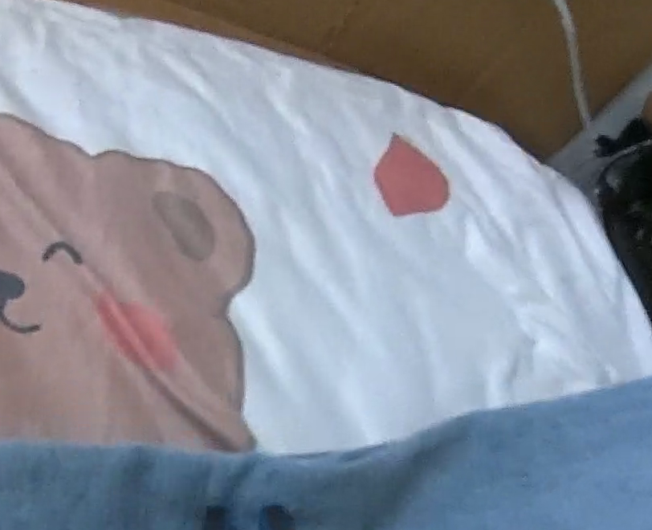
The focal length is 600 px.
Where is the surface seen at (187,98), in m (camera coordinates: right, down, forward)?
(-0.069, -0.089, 0.296)

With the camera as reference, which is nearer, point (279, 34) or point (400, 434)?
point (400, 434)

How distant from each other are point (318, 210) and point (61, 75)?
144mm

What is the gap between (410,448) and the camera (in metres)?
0.162

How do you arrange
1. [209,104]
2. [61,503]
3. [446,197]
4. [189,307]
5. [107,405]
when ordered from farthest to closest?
[446,197] → [209,104] → [189,307] → [107,405] → [61,503]

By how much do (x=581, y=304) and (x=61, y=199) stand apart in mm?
329

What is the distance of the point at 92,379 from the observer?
178 millimetres

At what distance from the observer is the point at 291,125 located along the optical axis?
12.98 inches

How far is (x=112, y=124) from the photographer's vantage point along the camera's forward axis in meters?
0.256

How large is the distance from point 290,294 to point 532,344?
15.8 cm

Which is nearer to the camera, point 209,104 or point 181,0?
point 209,104

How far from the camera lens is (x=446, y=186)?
371 mm

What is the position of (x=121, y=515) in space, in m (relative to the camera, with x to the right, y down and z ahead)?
(-0.044, 0.054, 0.116)

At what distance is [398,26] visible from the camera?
1.366 ft

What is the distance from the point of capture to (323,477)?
14.6cm

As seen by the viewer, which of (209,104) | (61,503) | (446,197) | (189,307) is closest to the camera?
(61,503)

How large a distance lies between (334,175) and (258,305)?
0.362 ft

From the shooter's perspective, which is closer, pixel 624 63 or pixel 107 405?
pixel 107 405

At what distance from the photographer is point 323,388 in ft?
0.749

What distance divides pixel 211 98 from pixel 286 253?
0.105m

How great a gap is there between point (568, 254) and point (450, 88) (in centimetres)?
15.7

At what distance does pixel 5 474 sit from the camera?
4.07 inches

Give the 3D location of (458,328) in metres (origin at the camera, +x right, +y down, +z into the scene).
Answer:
(0.067, 0.031, 0.296)
